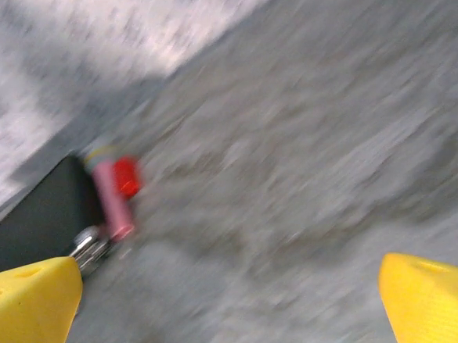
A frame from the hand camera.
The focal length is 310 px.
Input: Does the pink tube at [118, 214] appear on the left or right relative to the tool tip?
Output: Left
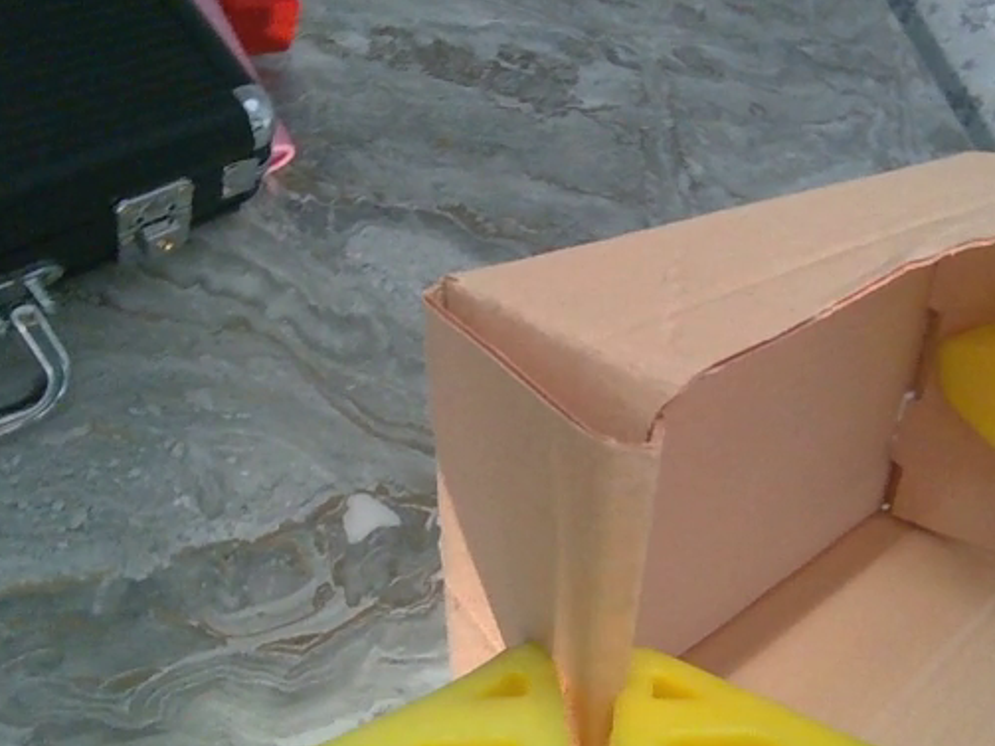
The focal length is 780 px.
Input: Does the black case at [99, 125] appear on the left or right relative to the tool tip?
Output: Left
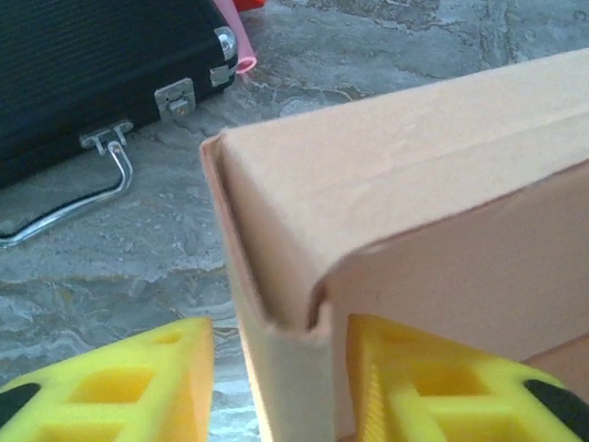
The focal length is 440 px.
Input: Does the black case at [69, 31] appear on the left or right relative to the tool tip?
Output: Left
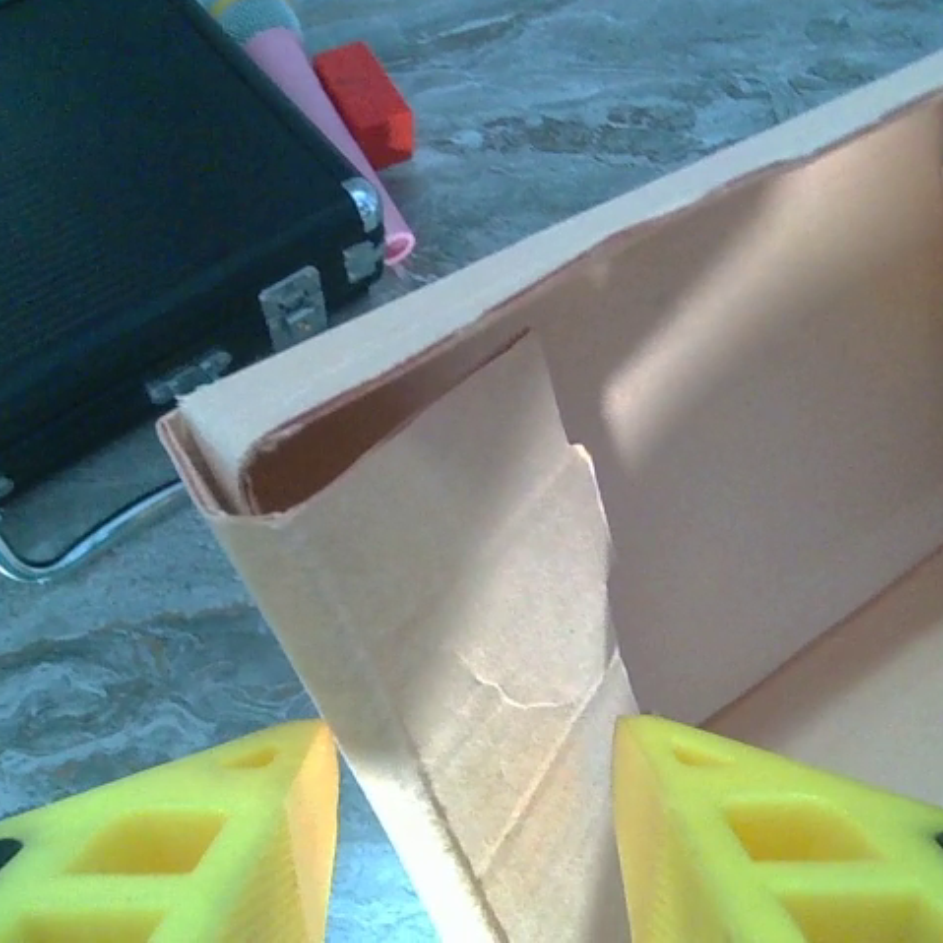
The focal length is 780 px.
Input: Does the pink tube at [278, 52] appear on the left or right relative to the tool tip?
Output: Left
